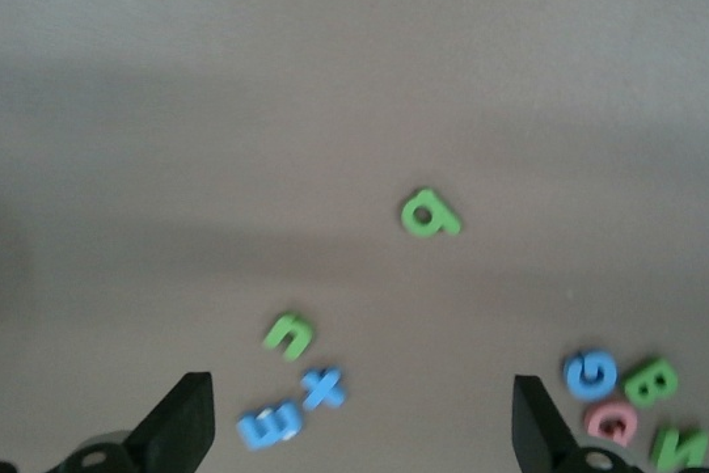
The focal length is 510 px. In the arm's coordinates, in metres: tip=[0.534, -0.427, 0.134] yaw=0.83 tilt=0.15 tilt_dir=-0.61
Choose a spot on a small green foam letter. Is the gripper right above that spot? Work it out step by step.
Small green foam letter: pixel (290, 324)
Where the gripper would land: (372, 260)
Offset right in the picture ≈ -0.050 m
Offset up in the picture ≈ -0.037 m
Picture right, in the arm's axes = (cos(yaw), sin(yaw)) = (cos(0.83), sin(0.83)) = (0.675, 0.738)
Picture up, in the arm's axes = (-sin(yaw), cos(yaw)) = (-0.738, 0.675)
Move = offset right * picture right + offset up * picture up = -0.050 * (0.675, 0.738) + (-0.037) * (-0.738, 0.675) = (-0.006, -0.062) m
New position = tip + move = (0.534, -0.427) + (-0.006, -0.062) = (0.528, -0.489) m
Length of the move = sqrt((-0.006)^2 + (-0.062)^2) = 0.062 m
Lined up (within 0.02 m)? 0.062 >= 0.02, so no
